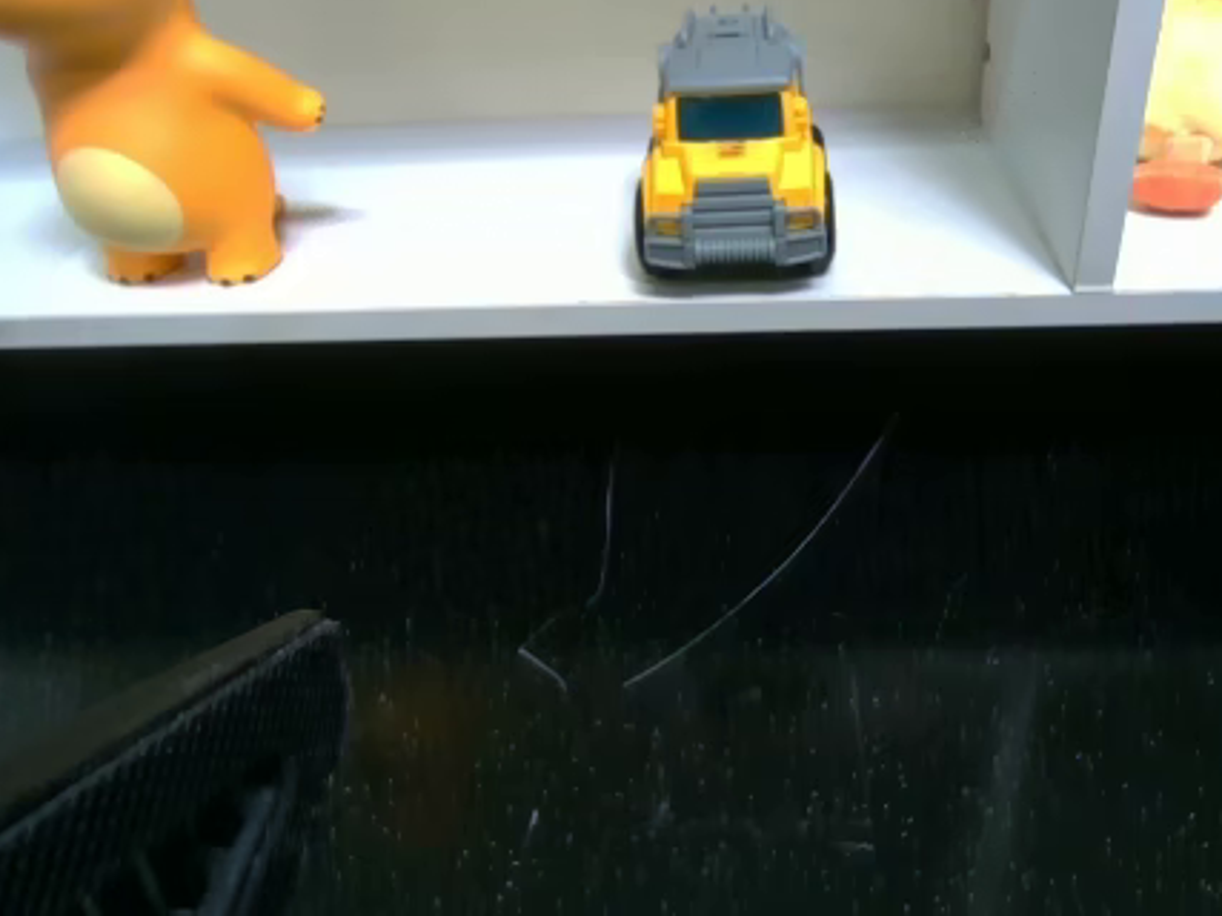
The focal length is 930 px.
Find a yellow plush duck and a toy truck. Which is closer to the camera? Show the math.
Yellow plush duck: pixel (1197, 67), depth ≈ 32.9 cm
Toy truck: pixel (734, 204), depth ≈ 27.6 cm
Comparison: 27.6 < 32.9
Closer: toy truck
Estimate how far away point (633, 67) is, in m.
0.440
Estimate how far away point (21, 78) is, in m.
0.463
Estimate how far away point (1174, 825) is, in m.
0.239
